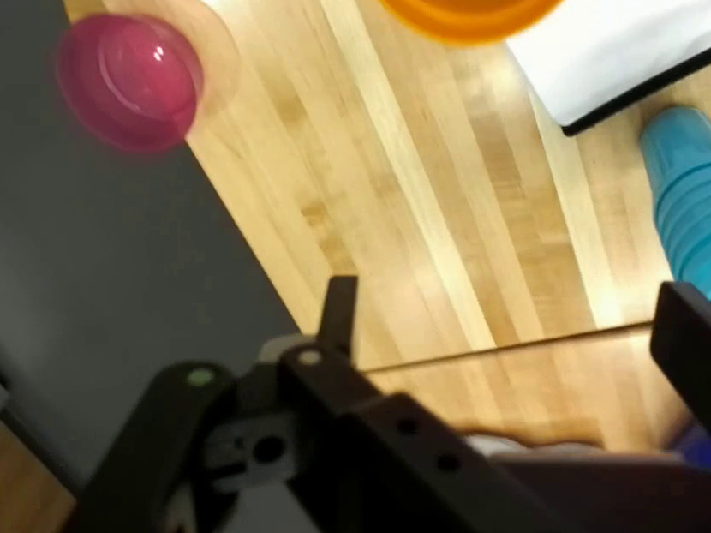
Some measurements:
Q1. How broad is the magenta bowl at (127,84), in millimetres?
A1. 114 millimetres

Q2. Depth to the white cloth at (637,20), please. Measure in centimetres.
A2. 46.2 centimetres

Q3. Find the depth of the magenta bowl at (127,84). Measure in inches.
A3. 21.4 inches

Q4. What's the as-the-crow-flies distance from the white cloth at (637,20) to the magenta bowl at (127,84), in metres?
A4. 0.419 metres

